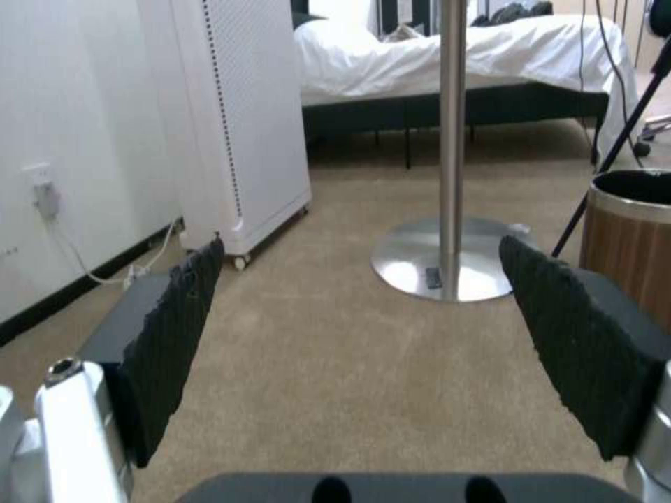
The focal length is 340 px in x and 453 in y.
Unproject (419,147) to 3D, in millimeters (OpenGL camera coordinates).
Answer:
(625, 575, -2524)

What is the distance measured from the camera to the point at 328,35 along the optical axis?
2.141 meters

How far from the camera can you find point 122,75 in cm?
139.6

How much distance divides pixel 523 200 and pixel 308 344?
1.168 m

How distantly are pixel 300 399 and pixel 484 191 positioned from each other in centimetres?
132.3

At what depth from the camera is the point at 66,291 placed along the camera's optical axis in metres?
1.237

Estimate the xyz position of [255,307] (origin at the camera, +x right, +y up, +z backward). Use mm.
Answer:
(-252, -134, -1064)

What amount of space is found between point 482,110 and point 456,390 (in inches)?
64.43

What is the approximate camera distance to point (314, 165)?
8.051 feet

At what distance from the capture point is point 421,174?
202.0 cm

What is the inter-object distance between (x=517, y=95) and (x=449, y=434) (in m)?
1.755

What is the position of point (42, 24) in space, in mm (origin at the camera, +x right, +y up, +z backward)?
(-989, 571, -1139)

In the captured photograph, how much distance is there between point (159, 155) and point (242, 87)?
0.637 metres

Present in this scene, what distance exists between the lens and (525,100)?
1.893 metres

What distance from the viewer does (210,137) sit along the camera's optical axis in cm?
114.0

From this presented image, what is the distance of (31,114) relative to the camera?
3.681ft

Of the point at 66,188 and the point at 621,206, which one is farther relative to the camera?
the point at 66,188

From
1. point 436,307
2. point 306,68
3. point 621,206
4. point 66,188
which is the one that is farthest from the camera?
point 306,68

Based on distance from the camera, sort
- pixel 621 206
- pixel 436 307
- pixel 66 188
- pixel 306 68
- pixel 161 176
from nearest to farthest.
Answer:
pixel 621 206 → pixel 436 307 → pixel 66 188 → pixel 161 176 → pixel 306 68

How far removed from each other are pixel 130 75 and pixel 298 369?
125.4cm

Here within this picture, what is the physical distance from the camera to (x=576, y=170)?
176.5 centimetres

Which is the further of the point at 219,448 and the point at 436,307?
the point at 436,307

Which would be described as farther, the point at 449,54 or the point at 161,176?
the point at 161,176
